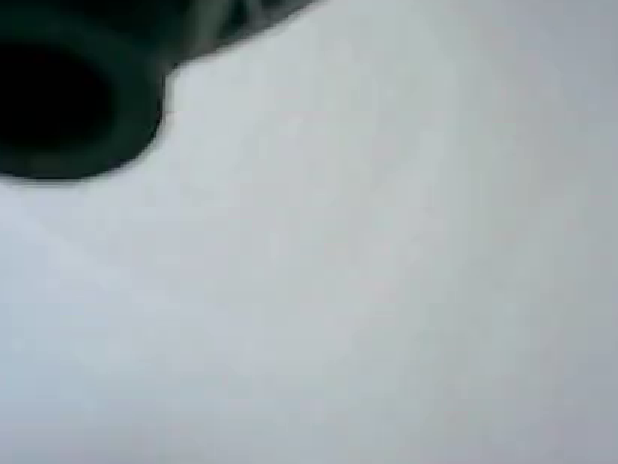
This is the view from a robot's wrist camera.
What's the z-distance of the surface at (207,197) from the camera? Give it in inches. around 7.7 inches
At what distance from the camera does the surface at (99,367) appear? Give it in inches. around 8.5 inches
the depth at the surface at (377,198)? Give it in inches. around 7.5 inches
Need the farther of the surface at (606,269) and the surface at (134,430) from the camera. the surface at (134,430)
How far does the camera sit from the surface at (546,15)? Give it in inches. around 6.7 inches
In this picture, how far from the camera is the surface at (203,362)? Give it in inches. around 8.4 inches
